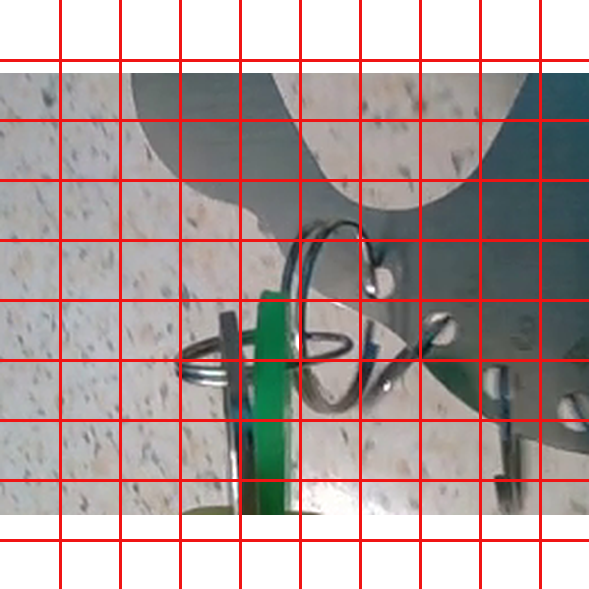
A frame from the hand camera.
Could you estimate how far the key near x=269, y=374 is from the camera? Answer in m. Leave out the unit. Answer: 0.071
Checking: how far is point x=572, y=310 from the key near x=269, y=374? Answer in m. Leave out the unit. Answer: 0.078
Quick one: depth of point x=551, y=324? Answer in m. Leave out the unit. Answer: 0.138
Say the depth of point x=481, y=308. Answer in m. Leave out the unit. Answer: 0.145
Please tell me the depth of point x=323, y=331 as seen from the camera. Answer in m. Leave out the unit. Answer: 0.165
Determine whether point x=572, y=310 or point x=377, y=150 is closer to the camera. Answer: point x=572, y=310
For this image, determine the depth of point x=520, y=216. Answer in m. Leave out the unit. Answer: 0.141
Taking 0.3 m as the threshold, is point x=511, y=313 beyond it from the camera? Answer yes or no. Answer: No
